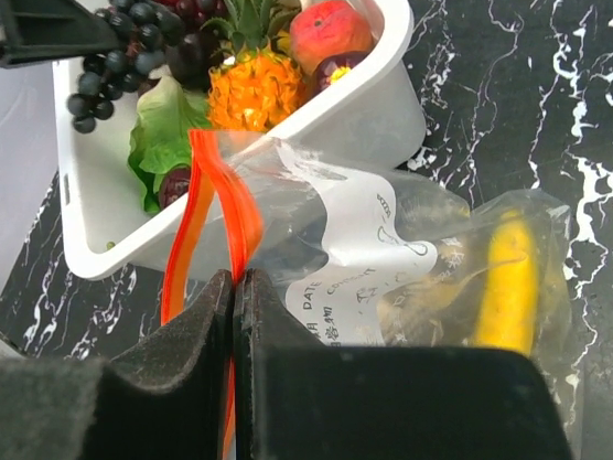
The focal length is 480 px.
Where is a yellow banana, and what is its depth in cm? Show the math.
Pixel: (511, 287)
Endpoints: (486, 277), (538, 286)
Size in pixels = √((538 − 486)² + (286 − 277)²) = 53 px
Actual size ≈ 3.3 cm
Distance = focal length × actual size ÷ size in pixels = 480 × 3.3 ÷ 53 = 29.9 cm
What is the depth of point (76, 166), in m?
0.438
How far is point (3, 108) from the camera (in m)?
0.720
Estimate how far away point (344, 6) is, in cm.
43.2
